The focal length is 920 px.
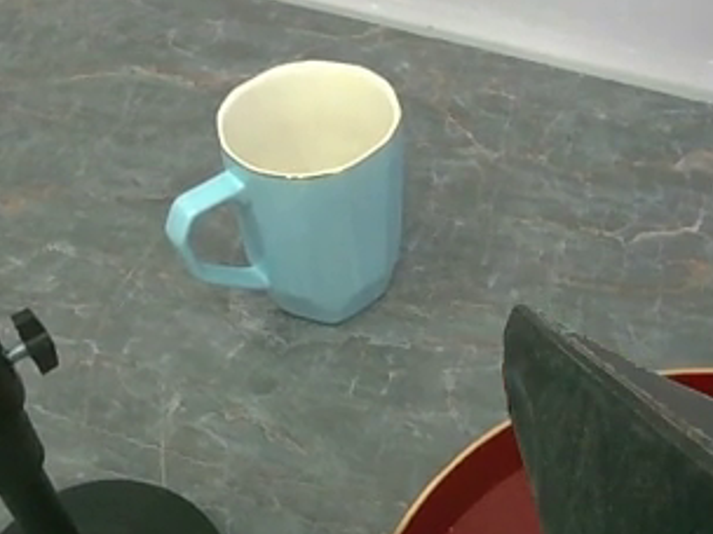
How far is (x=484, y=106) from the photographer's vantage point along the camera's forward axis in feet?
1.90

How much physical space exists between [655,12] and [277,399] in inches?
13.65

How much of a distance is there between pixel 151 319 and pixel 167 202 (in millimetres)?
90

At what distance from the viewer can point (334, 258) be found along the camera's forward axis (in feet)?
1.37

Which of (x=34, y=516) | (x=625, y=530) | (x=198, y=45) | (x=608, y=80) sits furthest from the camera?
(x=198, y=45)

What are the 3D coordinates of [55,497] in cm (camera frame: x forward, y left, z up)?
(29.9, 10.0, -7.6)

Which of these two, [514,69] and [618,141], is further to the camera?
[514,69]

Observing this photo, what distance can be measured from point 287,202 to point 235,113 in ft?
0.19

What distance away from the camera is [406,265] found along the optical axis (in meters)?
0.49

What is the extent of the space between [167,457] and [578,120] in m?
0.32

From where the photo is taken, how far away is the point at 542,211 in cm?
51.3

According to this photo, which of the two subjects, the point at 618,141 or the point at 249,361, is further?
the point at 618,141

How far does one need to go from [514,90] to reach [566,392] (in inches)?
19.12

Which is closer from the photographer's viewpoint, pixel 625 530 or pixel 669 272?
pixel 625 530

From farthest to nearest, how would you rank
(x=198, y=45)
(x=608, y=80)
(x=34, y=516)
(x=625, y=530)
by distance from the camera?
(x=198, y=45), (x=608, y=80), (x=34, y=516), (x=625, y=530)

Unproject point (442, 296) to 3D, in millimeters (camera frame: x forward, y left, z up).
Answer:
(475, -42, -14)

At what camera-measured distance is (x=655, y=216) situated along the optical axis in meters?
0.51

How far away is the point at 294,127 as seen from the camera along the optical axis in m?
0.44

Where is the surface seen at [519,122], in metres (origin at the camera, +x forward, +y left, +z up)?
(0.567, -0.098, 0.088)

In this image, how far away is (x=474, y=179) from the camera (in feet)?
1.75

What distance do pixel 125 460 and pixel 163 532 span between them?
5.3cm

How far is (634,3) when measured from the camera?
1.924ft

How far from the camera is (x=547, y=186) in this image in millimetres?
528
